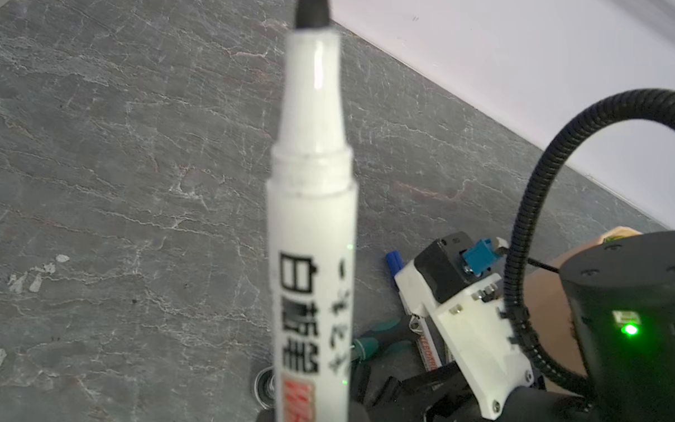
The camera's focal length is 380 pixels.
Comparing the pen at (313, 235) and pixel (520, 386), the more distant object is pixel (520, 386).
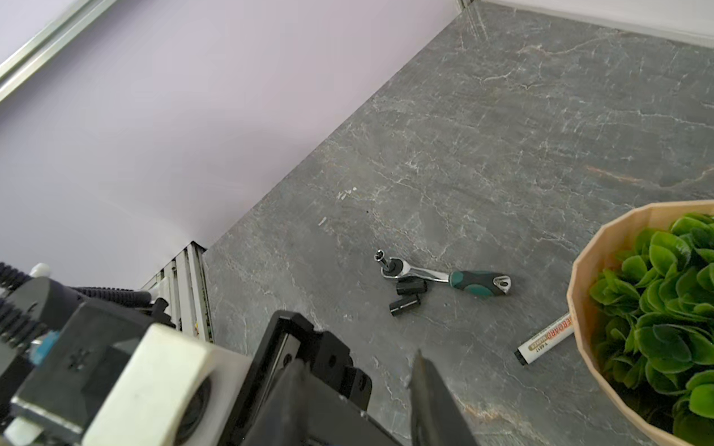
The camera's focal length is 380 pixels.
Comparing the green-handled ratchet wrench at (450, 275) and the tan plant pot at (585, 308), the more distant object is the green-handled ratchet wrench.
